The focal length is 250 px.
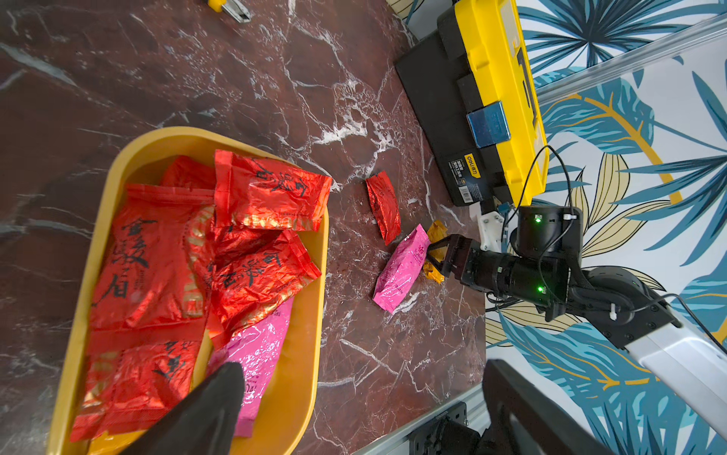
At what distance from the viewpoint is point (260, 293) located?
21.3 cm

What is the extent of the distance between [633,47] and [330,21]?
28.57 inches

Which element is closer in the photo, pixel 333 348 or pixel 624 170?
pixel 333 348

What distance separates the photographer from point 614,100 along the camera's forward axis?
0.62 metres

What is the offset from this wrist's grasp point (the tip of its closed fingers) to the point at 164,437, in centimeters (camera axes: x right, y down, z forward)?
(-4.7, -0.4, -3.5)

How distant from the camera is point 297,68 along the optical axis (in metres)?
0.33

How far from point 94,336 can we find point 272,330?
4.90 inches

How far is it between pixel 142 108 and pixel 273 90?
132 millimetres

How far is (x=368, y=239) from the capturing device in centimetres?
39.9

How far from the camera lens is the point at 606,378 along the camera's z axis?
55.8 cm

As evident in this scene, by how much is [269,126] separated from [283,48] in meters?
0.10

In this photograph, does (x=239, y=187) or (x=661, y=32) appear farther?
(x=661, y=32)

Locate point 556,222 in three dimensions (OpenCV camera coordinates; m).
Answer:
(0.243, -0.005, 0.318)

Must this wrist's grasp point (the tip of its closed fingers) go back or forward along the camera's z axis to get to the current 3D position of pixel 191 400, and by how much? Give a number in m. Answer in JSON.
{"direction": "back", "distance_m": 0.024}

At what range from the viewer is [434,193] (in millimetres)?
556

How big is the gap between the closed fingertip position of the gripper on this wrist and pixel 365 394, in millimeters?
324

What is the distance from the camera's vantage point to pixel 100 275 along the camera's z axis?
0.477 feet

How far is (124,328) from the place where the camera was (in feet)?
0.47

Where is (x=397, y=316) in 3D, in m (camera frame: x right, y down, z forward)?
(0.061, 0.142, 0.434)

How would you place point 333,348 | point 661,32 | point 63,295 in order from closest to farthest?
point 63,295
point 333,348
point 661,32

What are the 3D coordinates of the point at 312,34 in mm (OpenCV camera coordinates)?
(-68, -249, 352)

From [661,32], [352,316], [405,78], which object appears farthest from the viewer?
[661,32]

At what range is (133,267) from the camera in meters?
0.15

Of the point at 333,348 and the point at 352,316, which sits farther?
the point at 352,316

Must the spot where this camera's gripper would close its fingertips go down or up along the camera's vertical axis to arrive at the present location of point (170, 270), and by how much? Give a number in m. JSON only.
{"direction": "up", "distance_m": 0.026}

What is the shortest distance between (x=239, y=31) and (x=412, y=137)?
334 mm

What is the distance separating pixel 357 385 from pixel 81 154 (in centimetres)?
36.9
